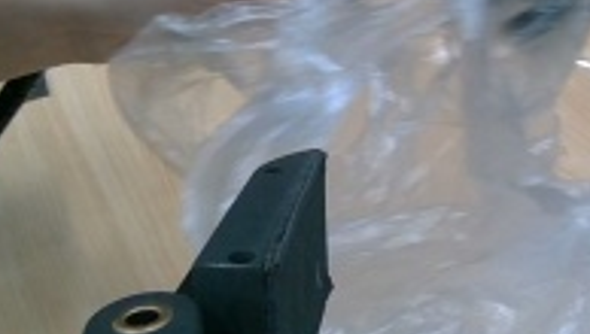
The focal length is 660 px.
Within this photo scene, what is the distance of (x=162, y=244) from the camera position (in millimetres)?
405

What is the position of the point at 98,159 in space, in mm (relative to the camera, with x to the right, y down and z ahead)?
(-126, -5, 466)

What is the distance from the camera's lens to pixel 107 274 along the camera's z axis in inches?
15.41

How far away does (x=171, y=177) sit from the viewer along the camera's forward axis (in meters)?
0.445

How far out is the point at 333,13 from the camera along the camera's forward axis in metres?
0.188

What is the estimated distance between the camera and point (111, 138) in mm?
480

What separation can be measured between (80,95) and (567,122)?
13.98 inches

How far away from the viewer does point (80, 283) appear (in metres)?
0.389

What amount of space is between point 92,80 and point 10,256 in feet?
0.559

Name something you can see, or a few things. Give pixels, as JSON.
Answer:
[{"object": "bag", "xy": [454, 53]}]

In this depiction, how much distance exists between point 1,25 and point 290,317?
18.2cm

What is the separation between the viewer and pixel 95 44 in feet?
0.742

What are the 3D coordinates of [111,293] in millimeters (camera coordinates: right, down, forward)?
(-97, 68, 381)

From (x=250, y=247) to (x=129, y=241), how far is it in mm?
346

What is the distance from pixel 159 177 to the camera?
44.6cm
